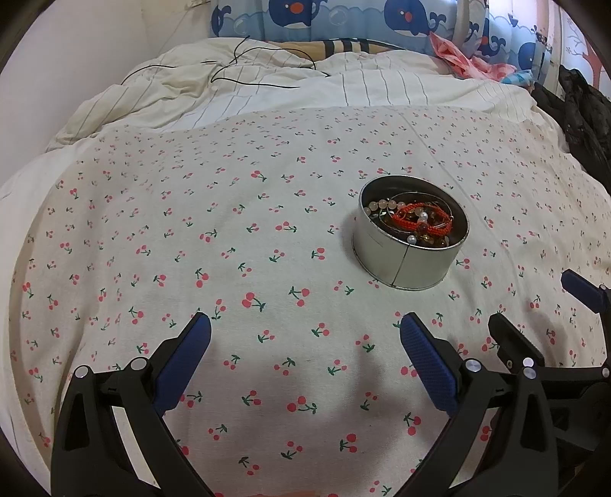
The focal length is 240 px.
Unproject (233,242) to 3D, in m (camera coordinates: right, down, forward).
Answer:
(-0.065, -0.006, 0.214)

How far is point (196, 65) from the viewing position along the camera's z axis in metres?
0.507

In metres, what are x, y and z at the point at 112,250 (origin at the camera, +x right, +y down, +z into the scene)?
(-0.239, 0.001, 0.223)

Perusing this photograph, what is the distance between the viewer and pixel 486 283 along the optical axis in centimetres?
16.4

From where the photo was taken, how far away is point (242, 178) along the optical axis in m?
0.262

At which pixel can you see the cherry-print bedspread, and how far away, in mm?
(229, 237), 218 mm

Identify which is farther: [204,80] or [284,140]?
[204,80]

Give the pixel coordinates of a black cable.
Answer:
[227, 65]

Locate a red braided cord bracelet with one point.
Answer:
(416, 220)

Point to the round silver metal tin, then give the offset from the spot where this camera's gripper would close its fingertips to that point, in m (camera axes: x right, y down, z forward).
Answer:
(401, 264), offset (0.072, -0.024, 0.031)

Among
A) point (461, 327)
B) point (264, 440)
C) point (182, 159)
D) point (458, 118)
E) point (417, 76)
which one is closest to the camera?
point (264, 440)

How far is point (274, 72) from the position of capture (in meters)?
0.577

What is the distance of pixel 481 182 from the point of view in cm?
24.6

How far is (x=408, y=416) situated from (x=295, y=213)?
203 mm

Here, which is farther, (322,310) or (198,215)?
(198,215)

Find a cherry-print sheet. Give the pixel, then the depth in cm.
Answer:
(267, 268), 19.3 cm

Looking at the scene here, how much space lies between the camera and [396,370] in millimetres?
137

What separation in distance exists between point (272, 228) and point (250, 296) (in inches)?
2.76

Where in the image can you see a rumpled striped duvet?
[267,92]

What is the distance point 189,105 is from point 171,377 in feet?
2.276

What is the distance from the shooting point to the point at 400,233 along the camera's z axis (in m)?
0.168

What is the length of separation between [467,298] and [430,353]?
0.126 meters

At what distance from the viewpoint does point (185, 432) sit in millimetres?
109
